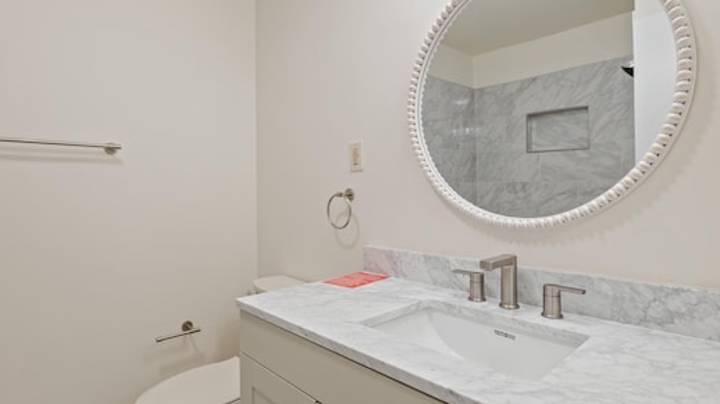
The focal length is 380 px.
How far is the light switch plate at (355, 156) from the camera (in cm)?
148.3
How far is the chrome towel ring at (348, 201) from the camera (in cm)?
154.5
